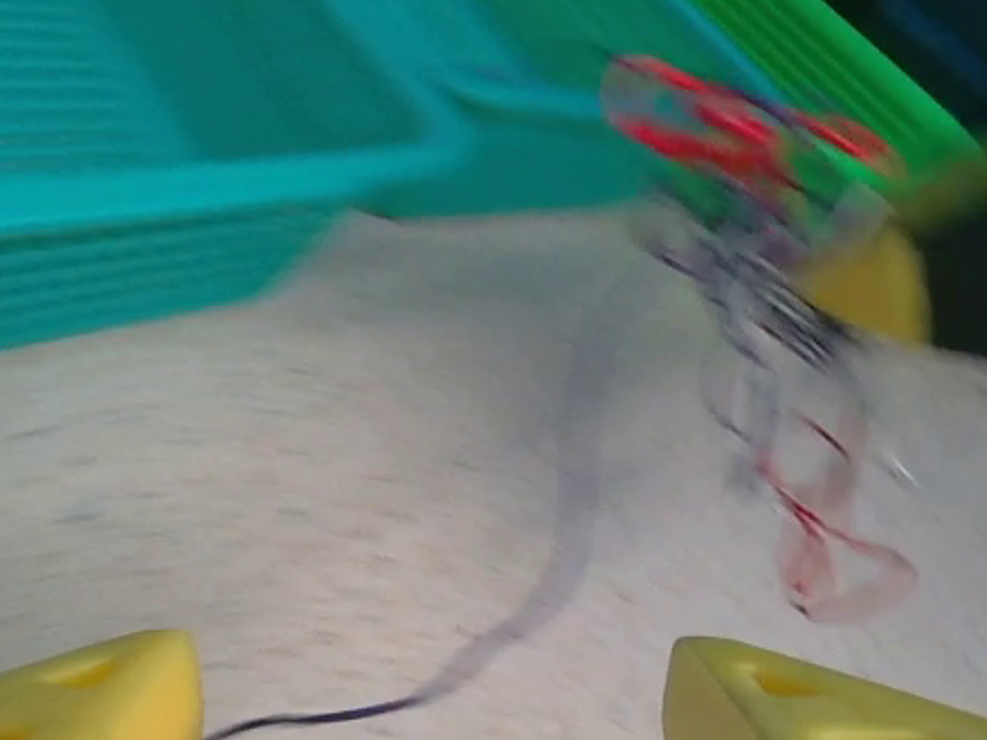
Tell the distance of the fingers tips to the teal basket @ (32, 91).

37.7 centimetres, roughly.

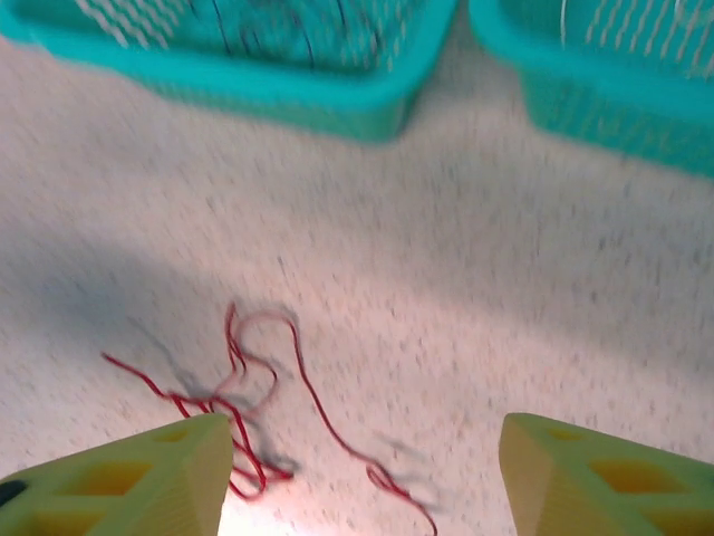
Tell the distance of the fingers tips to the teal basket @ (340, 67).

28.2 centimetres, roughly.

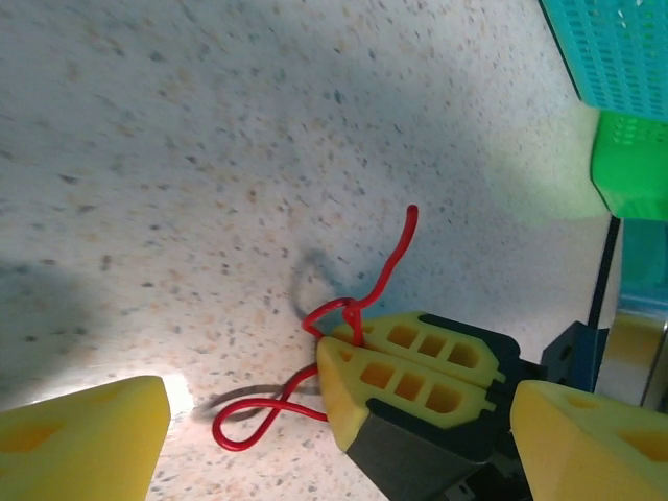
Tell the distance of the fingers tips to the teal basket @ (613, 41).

30.0 centimetres, roughly.

